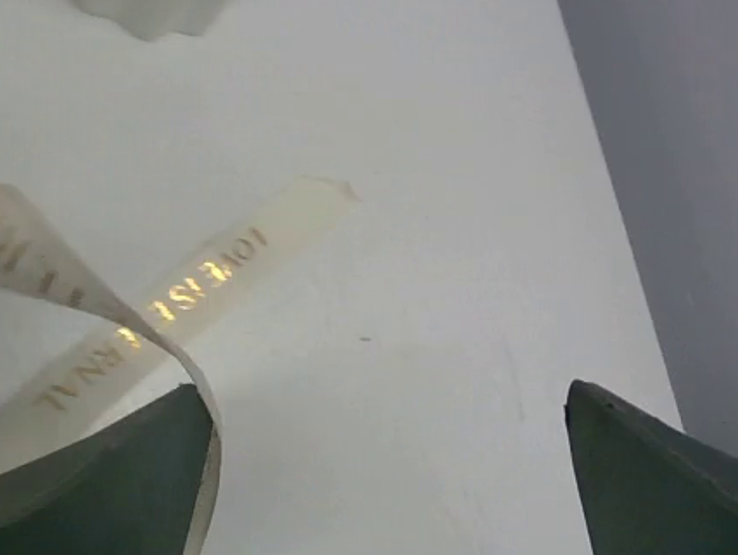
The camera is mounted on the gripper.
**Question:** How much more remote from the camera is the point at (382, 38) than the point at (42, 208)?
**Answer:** The difference in camera distance, the point at (382, 38) minus the point at (42, 208), is 4.0 inches.

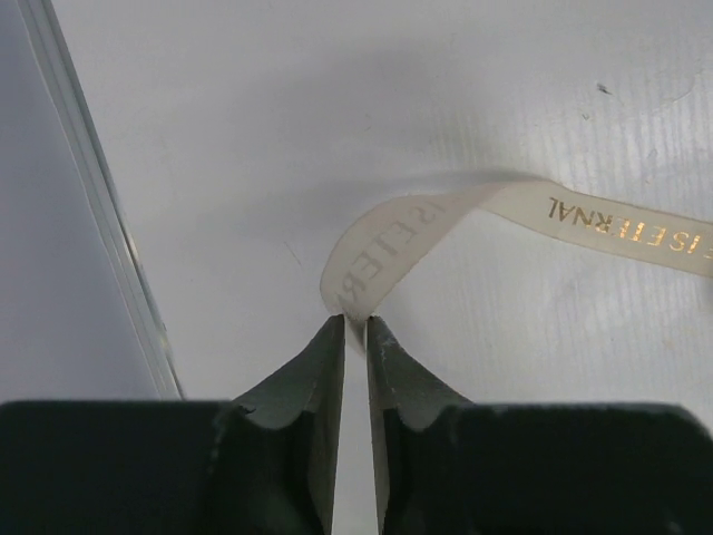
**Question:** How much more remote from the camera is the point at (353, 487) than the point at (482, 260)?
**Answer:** The difference in camera distance, the point at (353, 487) minus the point at (482, 260), is 2.9 inches.

